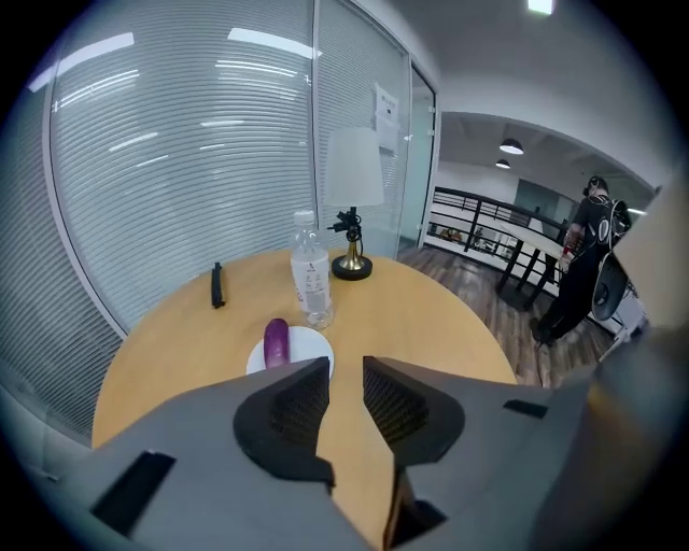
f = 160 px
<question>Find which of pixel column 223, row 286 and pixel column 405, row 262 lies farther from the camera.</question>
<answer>pixel column 405, row 262</answer>
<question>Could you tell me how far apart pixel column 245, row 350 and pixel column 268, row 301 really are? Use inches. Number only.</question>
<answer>5.8</answer>
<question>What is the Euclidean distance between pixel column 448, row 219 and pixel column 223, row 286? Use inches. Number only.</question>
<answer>118.9</answer>
